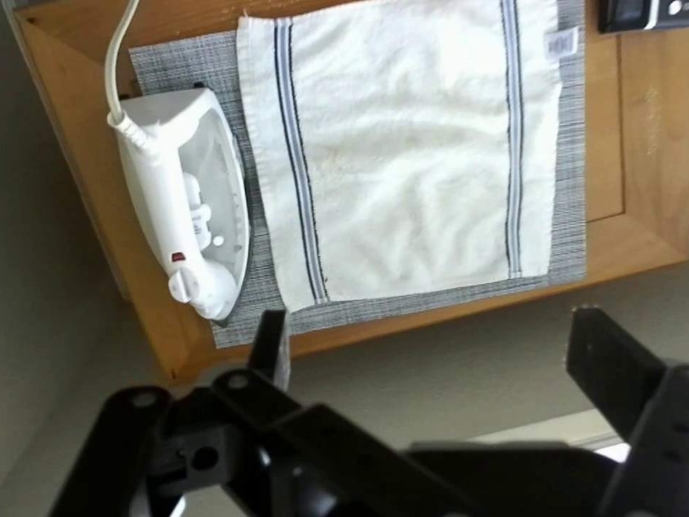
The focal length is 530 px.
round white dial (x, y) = x=182, y=284
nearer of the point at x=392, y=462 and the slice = not in view
